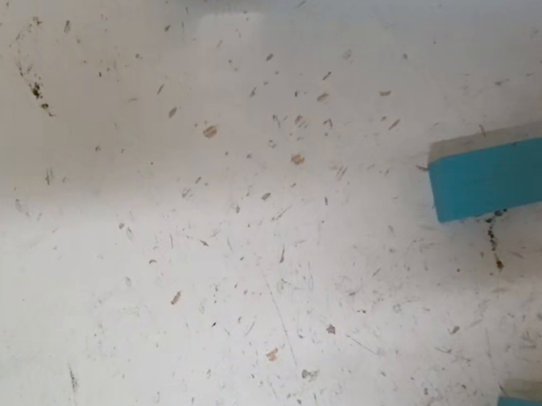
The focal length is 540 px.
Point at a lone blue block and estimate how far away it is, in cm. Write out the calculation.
Position in the image: (519, 171)
Endpoints: (515, 142), (528, 203)
Span in pixels = sqrt((528 - 515)^2 + (203 - 142)^2) = 62 px
Physical span: about 2.9 cm
Depth = focal length * physical span / span in pixels = 540 * 2.9 / 62 = 25.3 cm
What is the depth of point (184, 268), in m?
0.26
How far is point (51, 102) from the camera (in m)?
0.26
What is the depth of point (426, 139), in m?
0.28
